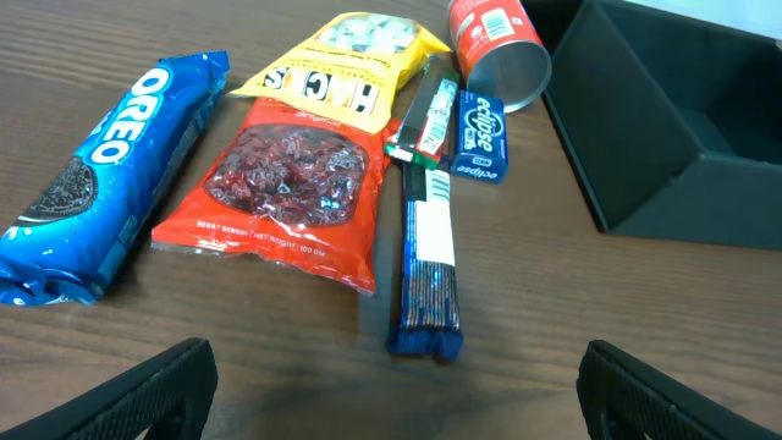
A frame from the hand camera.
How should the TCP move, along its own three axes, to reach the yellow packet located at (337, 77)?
3.9 centimeters to the left, 4.0 centimeters up, 22.3 centimeters forward
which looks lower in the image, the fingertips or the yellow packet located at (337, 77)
the fingertips
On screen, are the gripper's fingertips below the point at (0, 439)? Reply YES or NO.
NO
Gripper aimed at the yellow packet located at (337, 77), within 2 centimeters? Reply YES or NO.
NO
